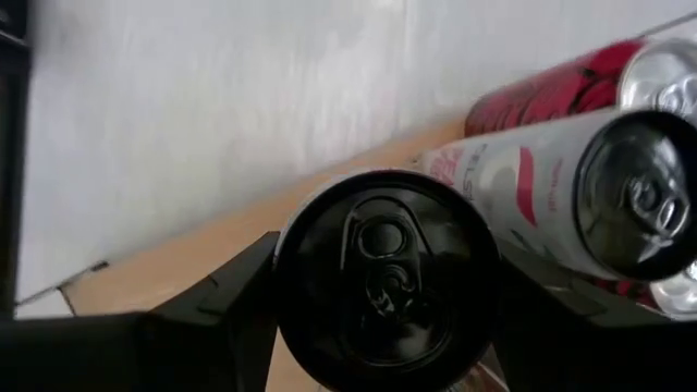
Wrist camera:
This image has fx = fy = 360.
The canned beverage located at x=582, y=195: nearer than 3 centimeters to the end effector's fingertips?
No
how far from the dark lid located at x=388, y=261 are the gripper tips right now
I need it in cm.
2.0 centimeters
